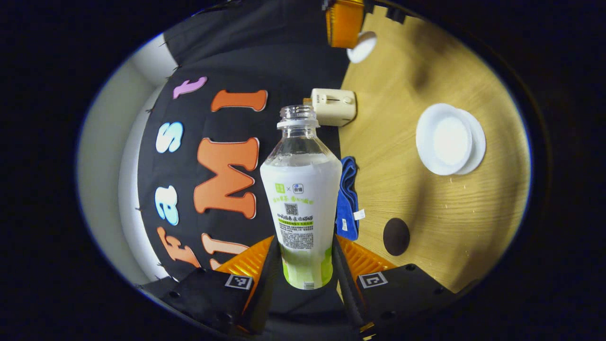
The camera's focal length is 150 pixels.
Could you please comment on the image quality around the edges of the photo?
Dark, with strong fisheye distortion

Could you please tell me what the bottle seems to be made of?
The bottle seems to be made of clear plastic with a printed label around it.

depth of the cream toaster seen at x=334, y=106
It's roughly 48.4 centimetres from the lens.

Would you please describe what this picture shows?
A wide-angle view shows an open bottle between the gripper's jaws, with colourful letters on a black surface to the left and a wooden surface with white dishes to the right.

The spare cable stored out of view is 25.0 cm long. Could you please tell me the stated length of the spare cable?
25.0 cm

